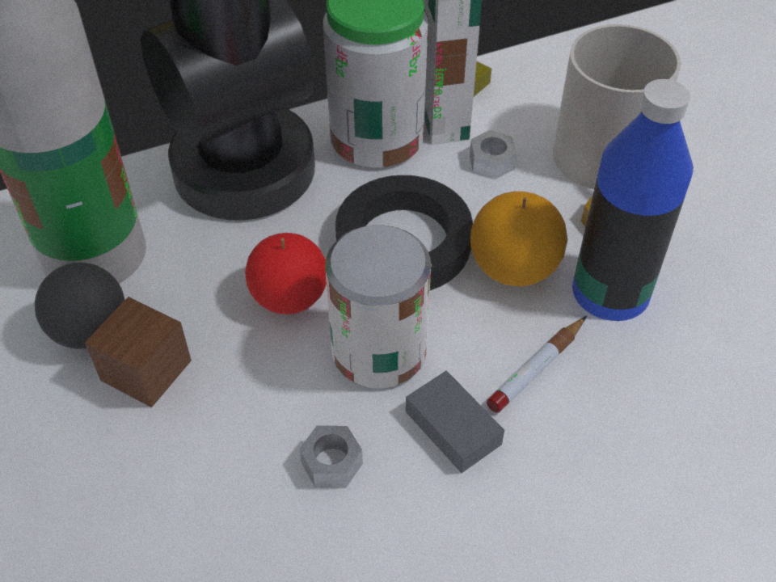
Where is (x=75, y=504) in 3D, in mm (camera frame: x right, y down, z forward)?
(-218, 149, 674)

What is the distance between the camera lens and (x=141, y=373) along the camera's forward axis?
692 mm

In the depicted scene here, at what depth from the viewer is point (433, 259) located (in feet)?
2.579

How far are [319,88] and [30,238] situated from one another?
1.193 metres

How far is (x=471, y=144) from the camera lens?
34.63 inches

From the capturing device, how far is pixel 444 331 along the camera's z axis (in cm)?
77.0

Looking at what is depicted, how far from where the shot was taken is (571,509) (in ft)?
2.204

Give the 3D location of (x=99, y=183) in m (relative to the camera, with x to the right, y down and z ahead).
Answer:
(-0.215, -0.081, 0.722)

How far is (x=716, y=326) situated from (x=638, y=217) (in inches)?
5.79

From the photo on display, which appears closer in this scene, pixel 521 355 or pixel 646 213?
pixel 646 213

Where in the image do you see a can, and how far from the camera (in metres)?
(378, 305), 0.651 metres

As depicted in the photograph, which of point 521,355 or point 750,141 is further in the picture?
point 750,141

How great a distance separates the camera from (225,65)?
74.2 cm

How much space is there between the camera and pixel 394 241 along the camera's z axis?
0.683m

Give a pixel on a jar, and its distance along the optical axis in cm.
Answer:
(376, 78), 80.2 cm

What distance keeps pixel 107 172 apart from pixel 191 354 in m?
0.153

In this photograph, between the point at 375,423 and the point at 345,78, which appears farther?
the point at 345,78

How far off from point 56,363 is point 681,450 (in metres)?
0.477

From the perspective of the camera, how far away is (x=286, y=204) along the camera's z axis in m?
0.848
